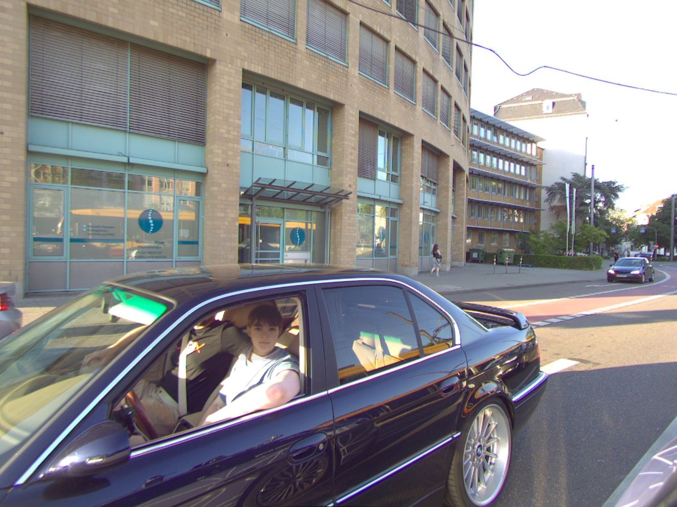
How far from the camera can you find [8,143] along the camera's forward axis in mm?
9605

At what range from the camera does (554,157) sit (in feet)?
202

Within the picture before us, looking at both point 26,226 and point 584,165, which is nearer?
point 26,226

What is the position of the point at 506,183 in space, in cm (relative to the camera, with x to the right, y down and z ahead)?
(2228, -900, 5610)

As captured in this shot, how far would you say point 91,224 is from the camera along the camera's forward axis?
1139 centimetres

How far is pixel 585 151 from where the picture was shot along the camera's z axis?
59771 mm

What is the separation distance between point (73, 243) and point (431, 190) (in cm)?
1914

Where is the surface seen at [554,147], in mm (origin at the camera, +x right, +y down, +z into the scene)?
(31284, -14862, 61488)

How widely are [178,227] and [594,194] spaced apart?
51621 millimetres

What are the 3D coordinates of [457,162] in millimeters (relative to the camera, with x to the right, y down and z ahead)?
(8232, -6132, 29290)

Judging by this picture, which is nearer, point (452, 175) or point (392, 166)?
point (392, 166)

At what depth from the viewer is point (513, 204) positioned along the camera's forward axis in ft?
178

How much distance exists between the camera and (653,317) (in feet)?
32.8

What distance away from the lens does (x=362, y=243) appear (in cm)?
1873

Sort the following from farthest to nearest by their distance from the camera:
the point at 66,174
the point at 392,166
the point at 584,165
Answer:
1. the point at 584,165
2. the point at 392,166
3. the point at 66,174

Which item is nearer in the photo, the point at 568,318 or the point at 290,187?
the point at 568,318

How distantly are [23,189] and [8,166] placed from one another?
0.57 metres

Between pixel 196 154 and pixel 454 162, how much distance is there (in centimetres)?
2030

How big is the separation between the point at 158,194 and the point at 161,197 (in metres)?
0.13

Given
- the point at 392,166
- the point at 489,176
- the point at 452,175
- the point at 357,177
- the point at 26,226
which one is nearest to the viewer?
the point at 26,226

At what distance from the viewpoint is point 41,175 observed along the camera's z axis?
42.6 ft

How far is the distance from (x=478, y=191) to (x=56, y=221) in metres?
45.3

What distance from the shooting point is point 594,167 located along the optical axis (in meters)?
50.1
